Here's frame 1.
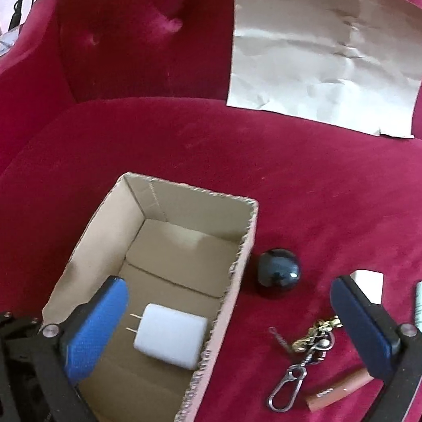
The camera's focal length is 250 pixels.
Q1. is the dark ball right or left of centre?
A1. right

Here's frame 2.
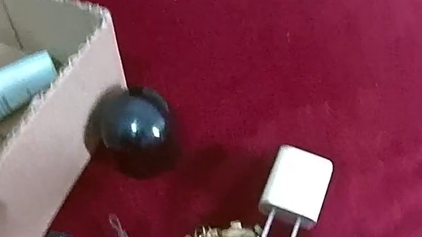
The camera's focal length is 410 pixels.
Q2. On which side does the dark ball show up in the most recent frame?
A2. left

